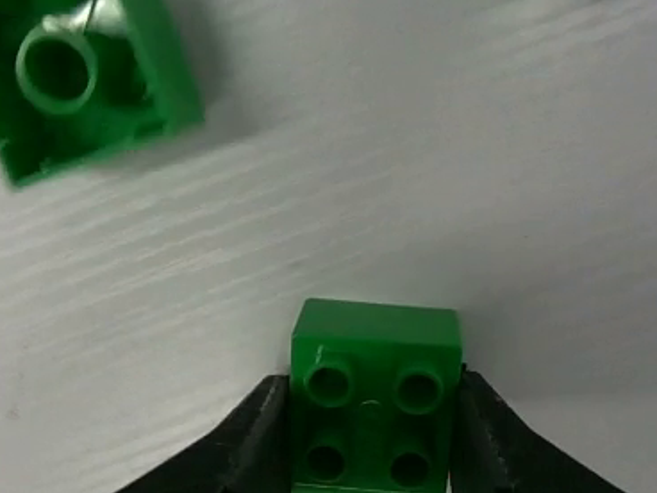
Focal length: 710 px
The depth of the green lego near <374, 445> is 5.0 inches.
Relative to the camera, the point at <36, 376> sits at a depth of 6.1 inches.
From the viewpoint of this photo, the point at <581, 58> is 5.0 inches away.
